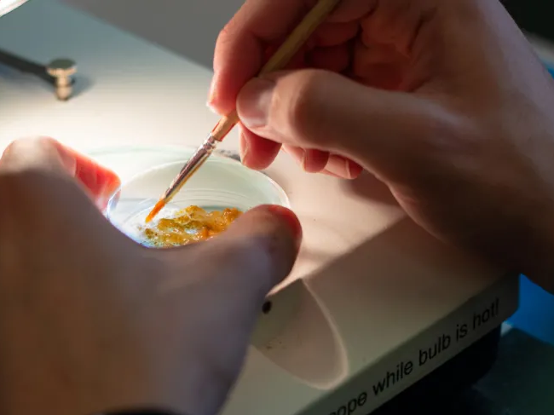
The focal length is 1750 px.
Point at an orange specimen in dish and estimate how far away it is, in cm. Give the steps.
Position in the image: (189, 227)
Edges: (142, 239), (240, 214)
Size in pixels = √((240 - 142)² + (239 - 214)²) = 101 px
True size ≈ 3.3 cm
Depth = focal length · true size / size in pixels = 1750 · 3.3 / 101 = 57.2 cm
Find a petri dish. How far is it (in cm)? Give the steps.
Position in the image: (195, 193)
Edges: (114, 193), (279, 186)
Size in pixels = √((279 - 114)² + (193 - 186)²) = 165 px
True size ≈ 5.5 cm
Depth = focal length · true size / size in pixels = 1750 · 5.5 / 165 = 58.3 cm
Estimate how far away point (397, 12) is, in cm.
56.3
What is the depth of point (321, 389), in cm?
50.6
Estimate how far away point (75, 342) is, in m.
0.441
